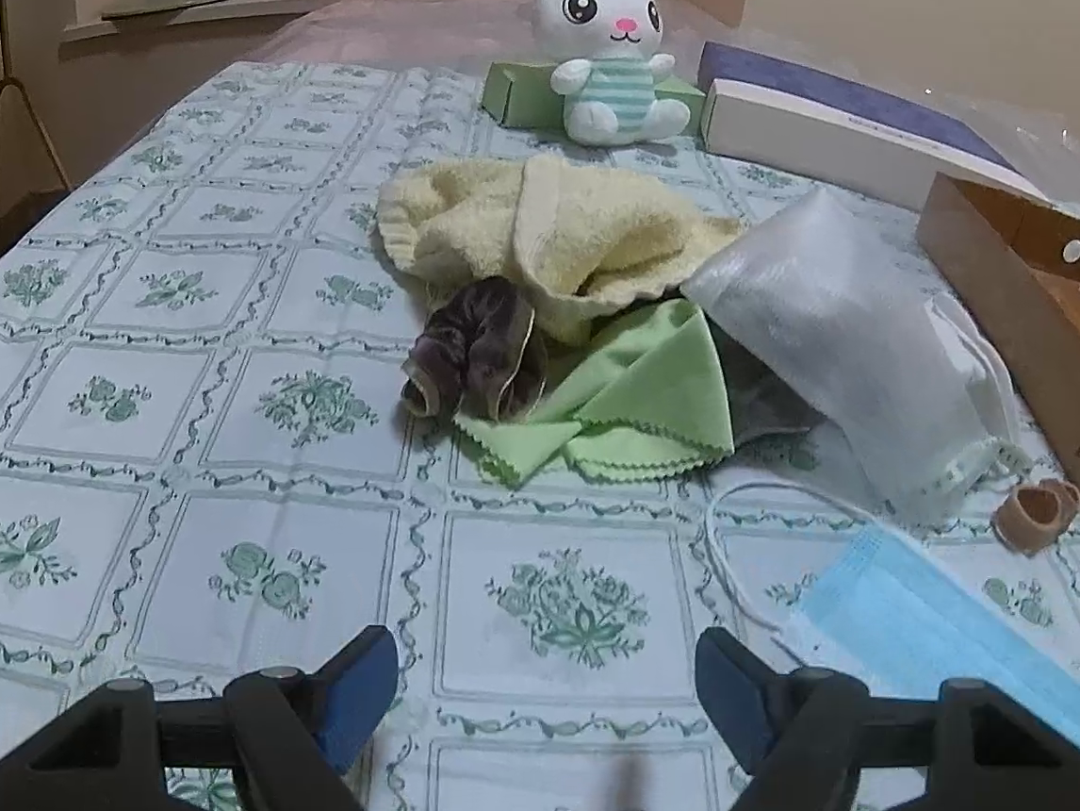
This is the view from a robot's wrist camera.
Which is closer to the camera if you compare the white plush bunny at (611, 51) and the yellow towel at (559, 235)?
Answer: yellow towel
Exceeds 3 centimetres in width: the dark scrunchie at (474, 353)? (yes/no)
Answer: yes
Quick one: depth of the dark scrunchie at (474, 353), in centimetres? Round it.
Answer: 26
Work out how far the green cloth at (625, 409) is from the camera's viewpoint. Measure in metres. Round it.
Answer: 0.28
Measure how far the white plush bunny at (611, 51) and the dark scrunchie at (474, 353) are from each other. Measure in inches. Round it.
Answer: 15
